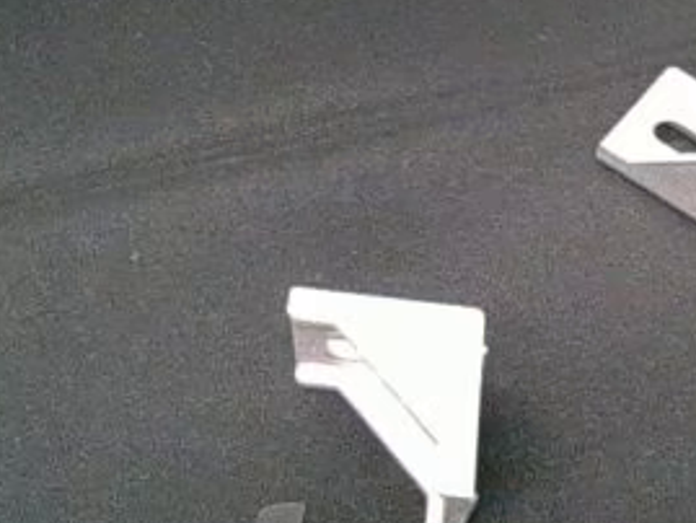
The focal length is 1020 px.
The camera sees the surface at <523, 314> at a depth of 0.244 metres.
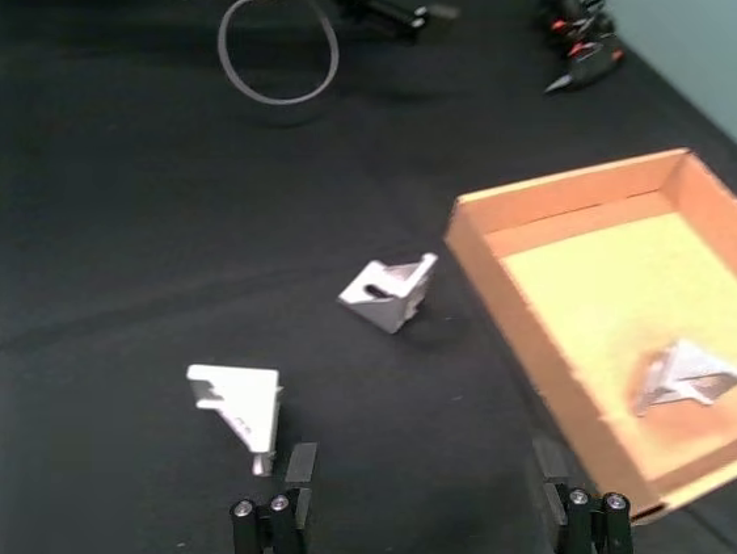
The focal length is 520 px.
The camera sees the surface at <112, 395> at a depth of 0.263 metres.
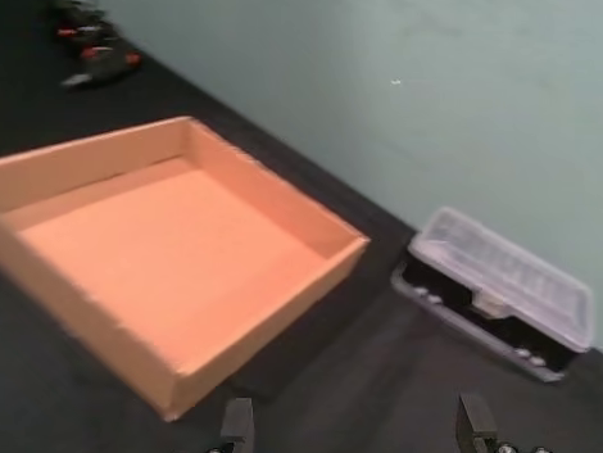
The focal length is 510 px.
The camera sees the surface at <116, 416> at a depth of 0.262 metres.
